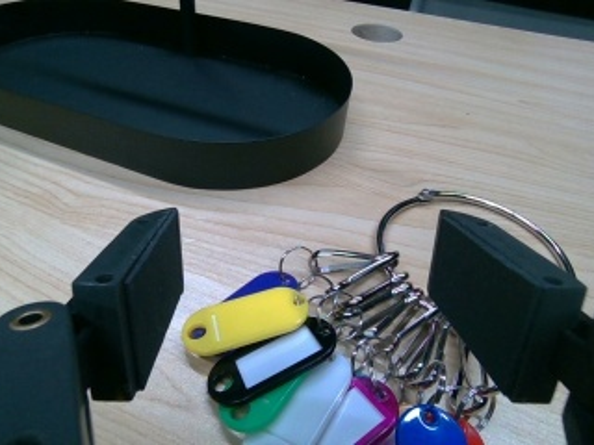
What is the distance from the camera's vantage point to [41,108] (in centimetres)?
21.3

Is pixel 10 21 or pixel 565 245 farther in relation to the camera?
pixel 10 21

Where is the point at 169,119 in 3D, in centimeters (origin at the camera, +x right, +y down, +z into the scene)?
(-8.3, -6.7, 25.8)

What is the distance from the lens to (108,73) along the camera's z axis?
0.299 m

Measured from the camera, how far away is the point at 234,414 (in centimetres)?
12.7

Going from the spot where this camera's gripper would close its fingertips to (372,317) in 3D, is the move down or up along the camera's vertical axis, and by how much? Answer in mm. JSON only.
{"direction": "down", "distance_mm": 29}

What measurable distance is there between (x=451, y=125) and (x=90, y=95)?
252 millimetres

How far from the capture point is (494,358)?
7.8 centimetres

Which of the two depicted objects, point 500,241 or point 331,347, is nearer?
point 500,241

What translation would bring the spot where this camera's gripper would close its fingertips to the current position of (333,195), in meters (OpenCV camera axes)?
(0.016, -0.021, 0.103)

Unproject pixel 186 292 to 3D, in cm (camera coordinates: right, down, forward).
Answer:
(-4.6, 2.9, 16.4)

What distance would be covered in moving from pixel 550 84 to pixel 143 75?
324mm

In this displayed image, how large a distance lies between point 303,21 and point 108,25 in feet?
0.613

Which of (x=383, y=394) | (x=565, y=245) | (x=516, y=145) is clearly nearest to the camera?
(x=383, y=394)

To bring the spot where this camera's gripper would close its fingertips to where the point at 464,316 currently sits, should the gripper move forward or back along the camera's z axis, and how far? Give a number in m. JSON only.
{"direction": "back", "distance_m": 0.025}

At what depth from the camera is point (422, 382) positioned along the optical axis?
13.1 cm

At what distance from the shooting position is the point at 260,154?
0.200 meters

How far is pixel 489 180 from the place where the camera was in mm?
236

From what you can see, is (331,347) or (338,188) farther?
(338,188)

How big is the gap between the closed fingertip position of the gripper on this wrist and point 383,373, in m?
0.054

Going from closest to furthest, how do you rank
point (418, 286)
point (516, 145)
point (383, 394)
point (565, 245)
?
1. point (383, 394)
2. point (418, 286)
3. point (565, 245)
4. point (516, 145)

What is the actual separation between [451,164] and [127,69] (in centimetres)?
24.6

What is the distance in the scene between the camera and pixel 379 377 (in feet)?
0.434

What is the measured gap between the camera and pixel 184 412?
130 mm

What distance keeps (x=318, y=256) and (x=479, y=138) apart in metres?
0.156

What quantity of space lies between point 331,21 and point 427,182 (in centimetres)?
26.3

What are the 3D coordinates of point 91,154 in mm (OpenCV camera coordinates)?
(-117, -39, 223)
